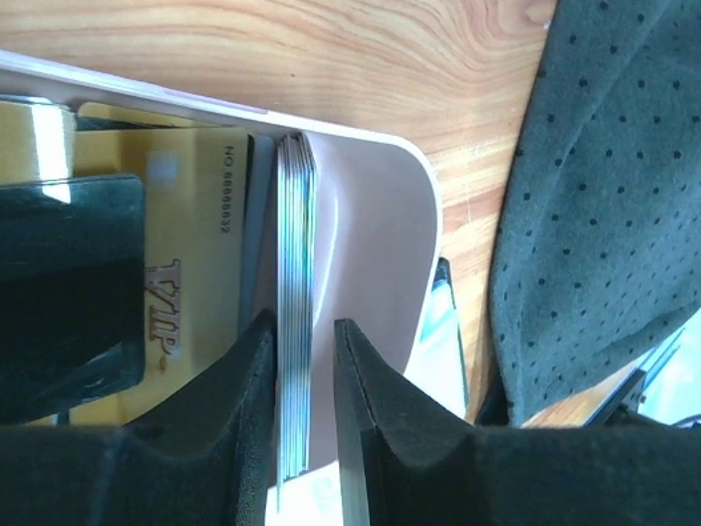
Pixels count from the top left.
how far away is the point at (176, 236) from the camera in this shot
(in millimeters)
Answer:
Approximately 149 millimeters
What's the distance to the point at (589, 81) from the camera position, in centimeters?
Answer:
Approximately 29.5 centimeters
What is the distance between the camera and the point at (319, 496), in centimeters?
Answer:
Approximately 23.5 centimeters
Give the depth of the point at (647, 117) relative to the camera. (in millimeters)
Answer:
Approximately 337 millimeters
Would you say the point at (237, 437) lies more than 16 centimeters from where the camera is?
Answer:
No
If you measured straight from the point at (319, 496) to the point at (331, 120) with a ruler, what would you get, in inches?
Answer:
Approximately 5.9 inches
